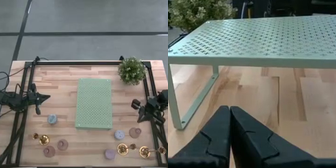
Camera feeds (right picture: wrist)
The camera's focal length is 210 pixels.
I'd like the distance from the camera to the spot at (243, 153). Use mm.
Roughly 78 millimeters from the viewpoint.
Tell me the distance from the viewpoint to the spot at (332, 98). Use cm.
About 46.0 centimeters from the camera.
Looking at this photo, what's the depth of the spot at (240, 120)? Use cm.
Somewhere near 8.8 centimeters.
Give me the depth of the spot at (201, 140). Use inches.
It's about 2.6 inches away.
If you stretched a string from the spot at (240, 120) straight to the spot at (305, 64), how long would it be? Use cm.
It comes to 19.4 centimeters.
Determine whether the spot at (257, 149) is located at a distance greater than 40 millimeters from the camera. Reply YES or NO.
YES
